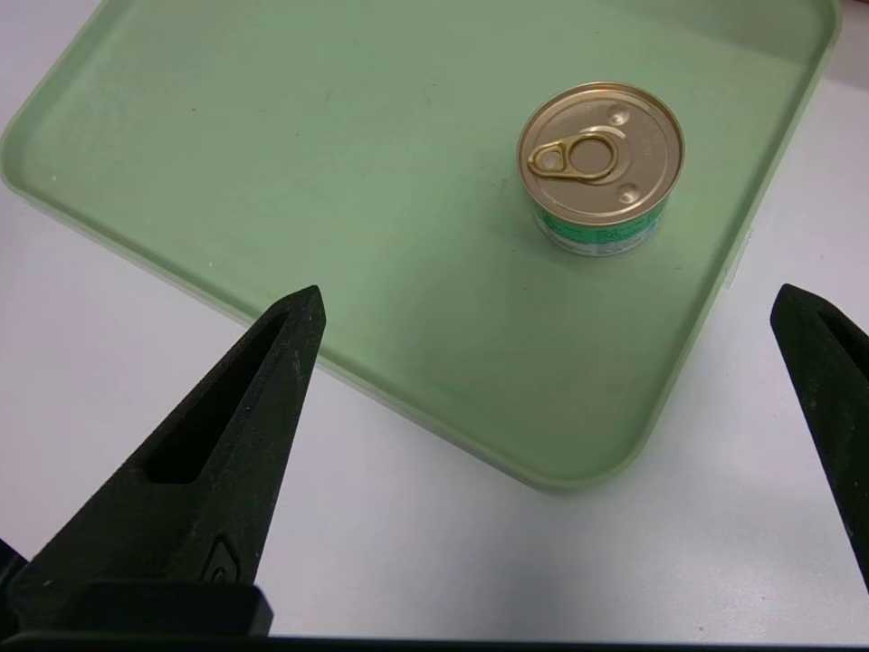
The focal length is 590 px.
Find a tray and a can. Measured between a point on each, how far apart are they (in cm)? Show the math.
Tray: at (267, 141), depth ≈ 30.8 cm
Can: at (601, 141), depth ≈ 23.9 cm
Offset across the image ≈ 16.5 cm
Depth offset = 30.8 - 23.9 = 6.9 cm
Distance = √(offset across the image² + depth offset²) = √(16.5² + 6.9²) = 17.9 cm
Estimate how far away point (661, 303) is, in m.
0.251
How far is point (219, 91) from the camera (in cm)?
32.3
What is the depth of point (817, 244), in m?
0.249
